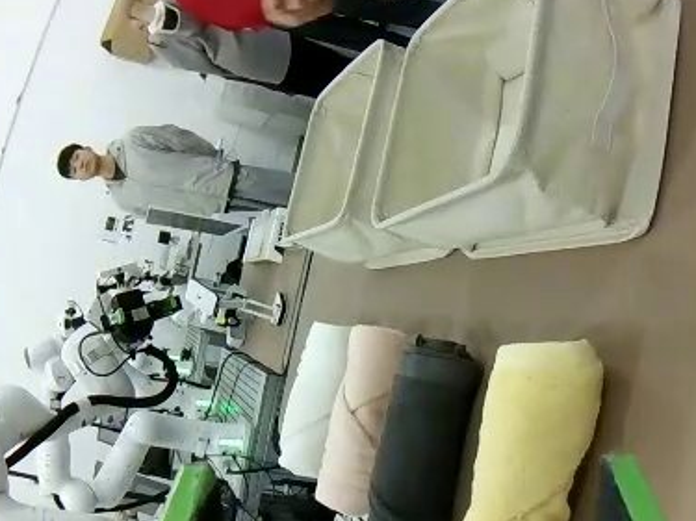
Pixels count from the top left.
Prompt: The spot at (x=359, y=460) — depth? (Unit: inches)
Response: About 28.5 inches

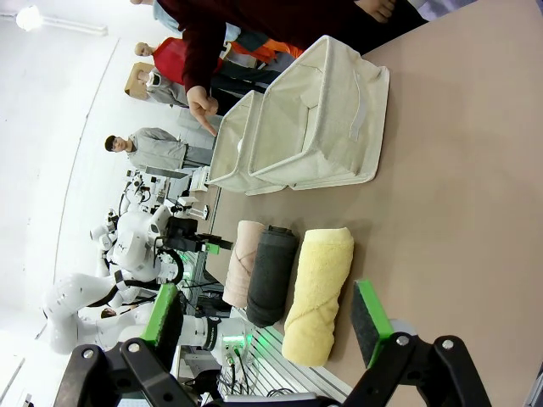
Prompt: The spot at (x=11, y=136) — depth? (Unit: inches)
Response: About 126.9 inches

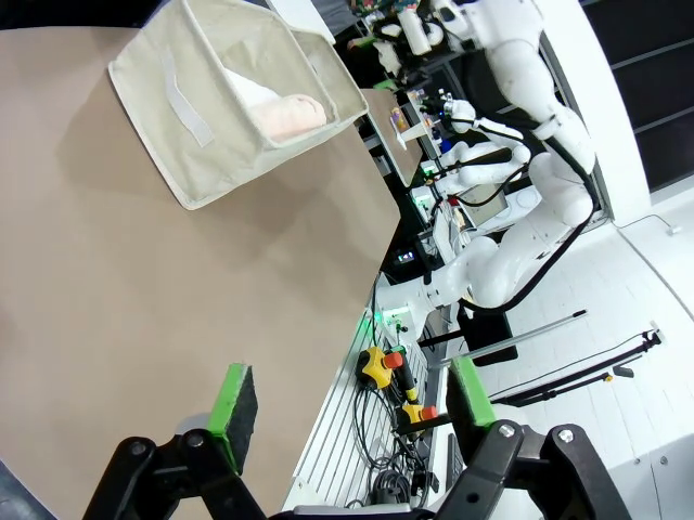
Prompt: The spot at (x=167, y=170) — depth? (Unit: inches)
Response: About 15.8 inches

